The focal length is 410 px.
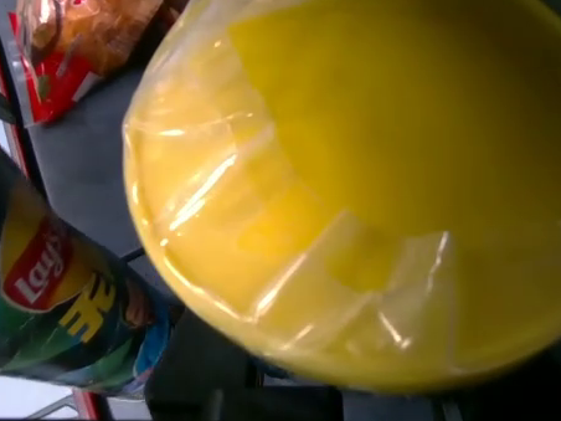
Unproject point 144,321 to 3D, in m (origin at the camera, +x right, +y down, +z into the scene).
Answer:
(-0.064, 0.052, 0.196)

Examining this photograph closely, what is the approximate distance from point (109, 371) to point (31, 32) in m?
0.31

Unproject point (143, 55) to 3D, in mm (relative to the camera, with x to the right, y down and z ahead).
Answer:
(-131, -149, 401)

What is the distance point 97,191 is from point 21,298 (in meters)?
0.23

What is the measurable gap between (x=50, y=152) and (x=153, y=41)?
13.7 centimetres

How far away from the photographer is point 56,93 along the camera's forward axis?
0.38m

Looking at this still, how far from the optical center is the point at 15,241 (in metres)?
0.12

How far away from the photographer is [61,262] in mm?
135

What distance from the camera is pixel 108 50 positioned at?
1.231ft

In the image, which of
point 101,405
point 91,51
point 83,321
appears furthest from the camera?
point 91,51

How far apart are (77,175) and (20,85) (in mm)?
136

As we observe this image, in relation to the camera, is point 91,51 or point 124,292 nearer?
point 124,292

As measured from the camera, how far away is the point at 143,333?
0.640 feet

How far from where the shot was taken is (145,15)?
357mm

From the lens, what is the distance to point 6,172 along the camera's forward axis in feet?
0.37

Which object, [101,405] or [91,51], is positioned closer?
[101,405]

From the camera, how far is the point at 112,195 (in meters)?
0.34

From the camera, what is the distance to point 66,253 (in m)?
0.14

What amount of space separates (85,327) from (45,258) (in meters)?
0.04

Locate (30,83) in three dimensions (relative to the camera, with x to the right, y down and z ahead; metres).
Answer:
(-0.232, -0.118, 0.394)

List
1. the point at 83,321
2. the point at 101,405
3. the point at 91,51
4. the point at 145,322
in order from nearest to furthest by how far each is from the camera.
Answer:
the point at 83,321
the point at 145,322
the point at 101,405
the point at 91,51

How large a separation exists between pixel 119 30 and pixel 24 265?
0.30 metres
